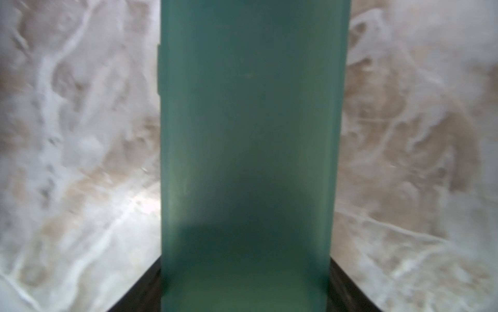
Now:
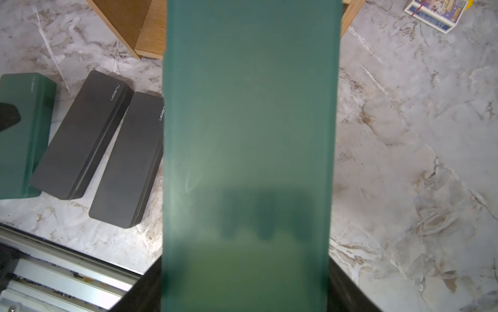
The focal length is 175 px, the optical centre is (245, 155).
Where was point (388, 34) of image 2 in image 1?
out of view
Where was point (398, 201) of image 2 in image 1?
out of view
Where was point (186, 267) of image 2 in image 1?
moved
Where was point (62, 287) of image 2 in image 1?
out of view
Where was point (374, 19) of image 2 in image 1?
out of view
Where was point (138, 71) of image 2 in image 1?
out of view
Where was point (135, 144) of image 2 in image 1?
out of view
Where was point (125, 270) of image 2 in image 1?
out of view
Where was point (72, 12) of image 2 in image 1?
out of view
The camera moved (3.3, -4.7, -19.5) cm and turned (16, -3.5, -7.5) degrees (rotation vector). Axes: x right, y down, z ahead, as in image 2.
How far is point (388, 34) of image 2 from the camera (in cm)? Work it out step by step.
Match in image 1: out of view, so can't triangulate
Depth: about 33.7 cm
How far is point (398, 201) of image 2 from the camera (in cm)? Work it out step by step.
Match in image 1: out of view, so can't triangulate
Depth: about 28.6 cm
